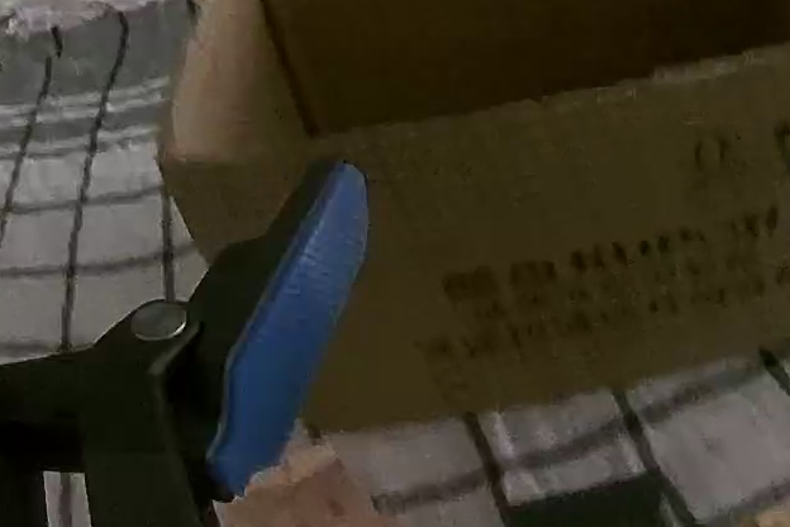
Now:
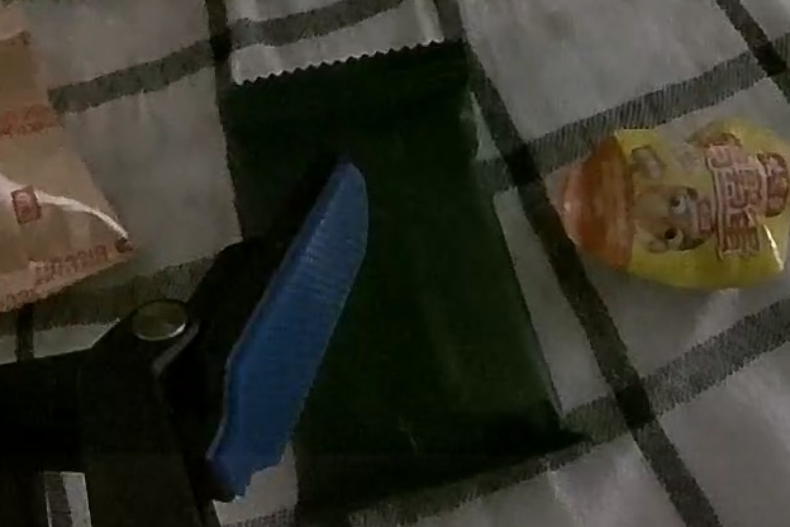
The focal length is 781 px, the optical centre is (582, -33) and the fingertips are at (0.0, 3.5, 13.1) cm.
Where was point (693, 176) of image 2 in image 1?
out of view
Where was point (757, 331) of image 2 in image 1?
out of view
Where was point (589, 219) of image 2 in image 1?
out of view
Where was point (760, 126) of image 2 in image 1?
out of view
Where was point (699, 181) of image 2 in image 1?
out of view
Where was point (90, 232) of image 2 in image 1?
out of view
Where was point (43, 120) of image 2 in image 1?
out of view
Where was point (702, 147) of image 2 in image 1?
out of view
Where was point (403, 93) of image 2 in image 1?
[624, 501]
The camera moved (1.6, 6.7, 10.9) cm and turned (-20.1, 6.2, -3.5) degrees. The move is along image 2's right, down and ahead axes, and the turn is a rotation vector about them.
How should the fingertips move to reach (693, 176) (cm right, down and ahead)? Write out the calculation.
Same point in image 1: out of view, so can't triangulate
Estimated depth ≈ 13.6 cm
Right of the camera ≈ 2.0 cm
Down from the camera ≈ 3.8 cm
From the fingertips = (right, down, depth) − fingertips = (2.0, 3.8, 13.6) − (0.0, 3.5, 13.1) = (2.0, 0.3, 0.5) cm
Between the fingers? maybe
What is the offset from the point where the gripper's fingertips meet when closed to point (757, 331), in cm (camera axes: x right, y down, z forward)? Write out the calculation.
Same point in image 1: out of view, so can't triangulate
Estimated depth ≈ 13.2 cm
Right of the camera ≈ 3.3 cm
Down from the camera ≈ 6.8 cm
From the fingertips = (right, down, depth) − fingertips = (3.3, 6.8, 13.2) − (0.0, 3.5, 13.1) = (3.3, 3.3, 0.1) cm
Between the fingers? no
